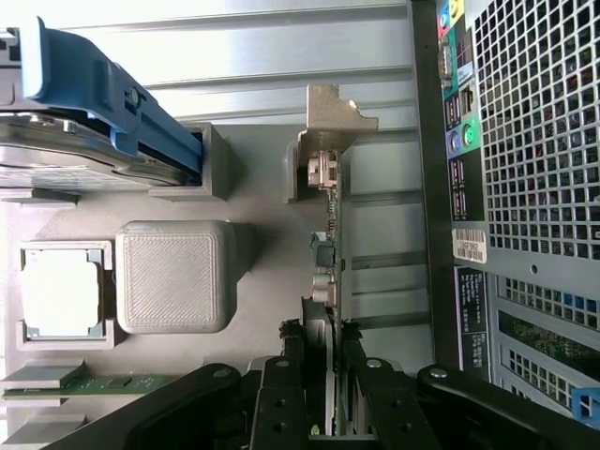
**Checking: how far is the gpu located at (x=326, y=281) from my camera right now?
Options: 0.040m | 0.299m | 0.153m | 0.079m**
0.153m

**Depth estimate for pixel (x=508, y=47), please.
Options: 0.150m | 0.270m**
0.150m

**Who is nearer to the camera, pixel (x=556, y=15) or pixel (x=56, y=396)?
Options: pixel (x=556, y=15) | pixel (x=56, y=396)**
pixel (x=556, y=15)

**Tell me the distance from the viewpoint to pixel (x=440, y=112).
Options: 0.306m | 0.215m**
0.215m

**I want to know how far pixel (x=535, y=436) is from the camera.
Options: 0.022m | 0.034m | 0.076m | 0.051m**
0.076m

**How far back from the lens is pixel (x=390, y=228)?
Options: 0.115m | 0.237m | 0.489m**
0.237m

